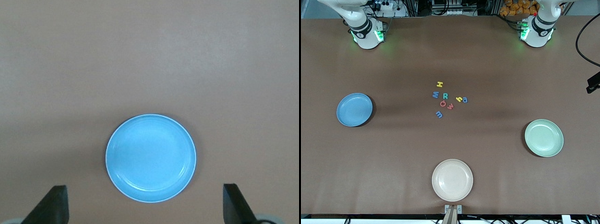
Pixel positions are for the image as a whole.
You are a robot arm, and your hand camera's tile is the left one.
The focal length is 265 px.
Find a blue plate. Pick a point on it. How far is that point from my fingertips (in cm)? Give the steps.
Where the fingertips would meet: pixel (146, 188), depth ~ 16.4 cm
Blue plate: pixel (150, 158), depth ~ 59.2 cm
Forward = object depth - fingertip depth = 59.2 - 16.4 = 42.8 cm
Right of the fingertips ~ -1.8 cm
Down from the fingertips ~ 8.9 cm
Total distance = sqrt(forward**2 + right**2 + down**2) = sqrt(42.8**2 + (-1.8)**2 + 8.9**2) = 43.8 cm
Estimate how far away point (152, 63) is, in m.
0.588
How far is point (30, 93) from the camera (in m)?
0.584
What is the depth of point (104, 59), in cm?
58.5
